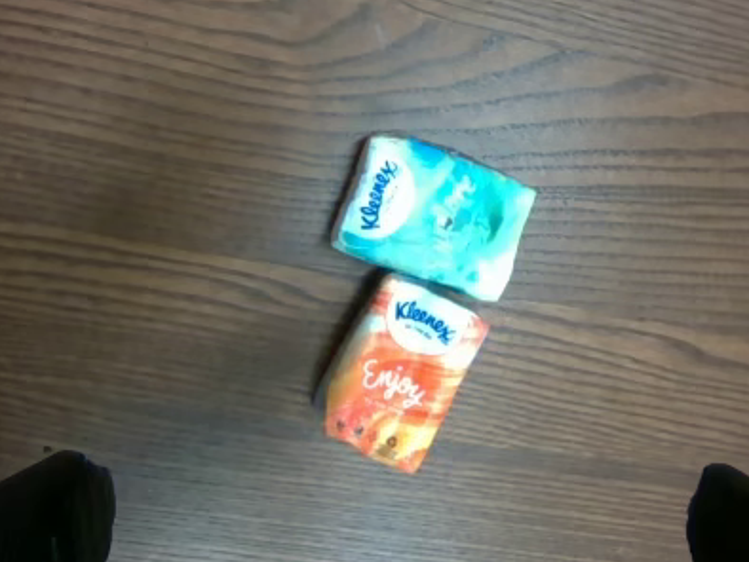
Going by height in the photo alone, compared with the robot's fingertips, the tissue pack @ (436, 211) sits higher.
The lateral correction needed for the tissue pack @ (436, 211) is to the right.
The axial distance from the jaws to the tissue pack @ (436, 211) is 17.2 centimetres.
